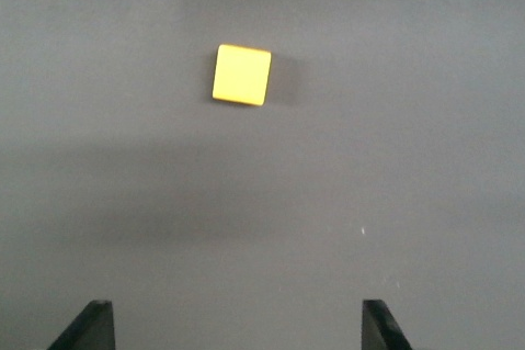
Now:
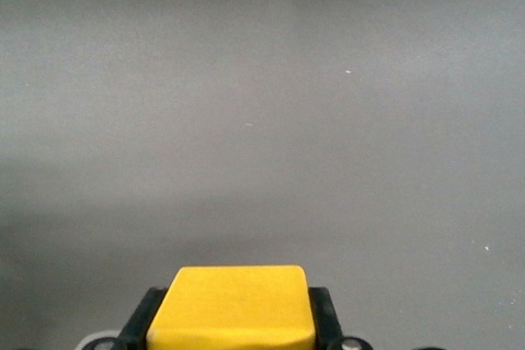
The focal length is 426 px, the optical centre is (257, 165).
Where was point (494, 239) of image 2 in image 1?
[370, 223]
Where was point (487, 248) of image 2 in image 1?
[363, 231]
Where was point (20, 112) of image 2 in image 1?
out of view
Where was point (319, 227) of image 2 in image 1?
[200, 205]
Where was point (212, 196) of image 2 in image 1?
[89, 168]
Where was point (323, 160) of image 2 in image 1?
[206, 137]
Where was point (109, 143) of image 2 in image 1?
out of view
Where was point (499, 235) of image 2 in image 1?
[374, 219]
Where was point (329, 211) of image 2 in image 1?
[211, 189]
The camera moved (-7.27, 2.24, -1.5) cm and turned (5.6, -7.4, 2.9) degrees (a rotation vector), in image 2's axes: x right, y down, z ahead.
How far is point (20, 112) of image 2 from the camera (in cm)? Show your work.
Match in image 1: out of view, so can't triangulate
Estimated depth ≈ 54.1 cm
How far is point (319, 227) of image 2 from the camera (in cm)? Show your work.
Match in image 1: (200, 205)
Lens distortion: small
Corrected for the turn = (200, 205) rotated by (-5.6, 7.4, -2.9) degrees = (258, 249)
Shift in x = 258 − 319 = -61 px
Pixels from centre = 258 − 257 = 1 px
Depth = (focal length × move right − pixels from centre × move ahead) ÷ shift = (426 × (-7.27) − 1 × (-1.5)) ÷ (-61) = (-3097.02 − (-1.5)) ÷ (-61) = -3095.52 ÷ (-61) = 50.7 cm
